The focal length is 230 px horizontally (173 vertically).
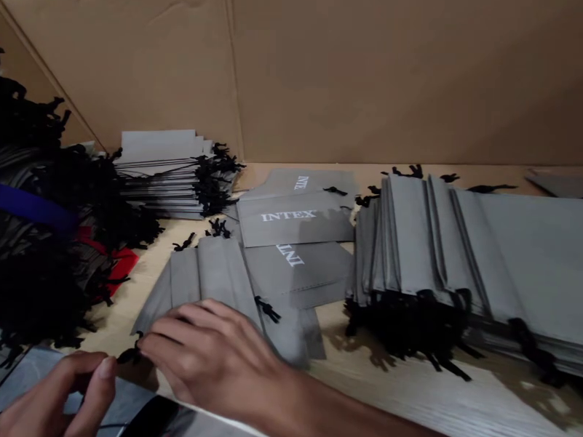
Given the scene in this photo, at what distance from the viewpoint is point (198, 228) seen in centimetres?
38.7

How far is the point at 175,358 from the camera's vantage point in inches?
6.16

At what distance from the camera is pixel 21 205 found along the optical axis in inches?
6.18

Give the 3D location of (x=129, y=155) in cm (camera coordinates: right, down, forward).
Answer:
(-34.5, -18.9, 42.2)

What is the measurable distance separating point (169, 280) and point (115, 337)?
0.363ft

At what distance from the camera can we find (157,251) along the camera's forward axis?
34.2 centimetres

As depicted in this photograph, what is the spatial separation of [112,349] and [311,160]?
0.603 meters

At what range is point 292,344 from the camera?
0.251m

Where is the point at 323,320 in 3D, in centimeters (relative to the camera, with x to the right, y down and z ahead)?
(3.3, 15.2, 28.3)

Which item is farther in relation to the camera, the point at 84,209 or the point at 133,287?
the point at 133,287

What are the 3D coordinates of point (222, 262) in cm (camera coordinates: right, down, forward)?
(-9.0, 7.9, 29.6)

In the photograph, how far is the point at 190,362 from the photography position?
15.6cm

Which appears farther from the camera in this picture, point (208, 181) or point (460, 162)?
point (460, 162)

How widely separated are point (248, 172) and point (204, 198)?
0.723ft

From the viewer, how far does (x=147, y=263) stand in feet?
1.044

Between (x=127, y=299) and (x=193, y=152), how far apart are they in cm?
40.3

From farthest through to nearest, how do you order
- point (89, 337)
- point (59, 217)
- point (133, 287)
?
point (133, 287)
point (89, 337)
point (59, 217)

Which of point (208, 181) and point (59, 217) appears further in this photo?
point (208, 181)

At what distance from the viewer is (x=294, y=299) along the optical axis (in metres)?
0.293

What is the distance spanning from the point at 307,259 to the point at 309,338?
0.126m

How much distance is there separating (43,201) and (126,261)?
0.602ft

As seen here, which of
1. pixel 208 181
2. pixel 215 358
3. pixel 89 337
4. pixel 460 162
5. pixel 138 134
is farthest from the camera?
pixel 460 162

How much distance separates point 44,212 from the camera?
17.8cm
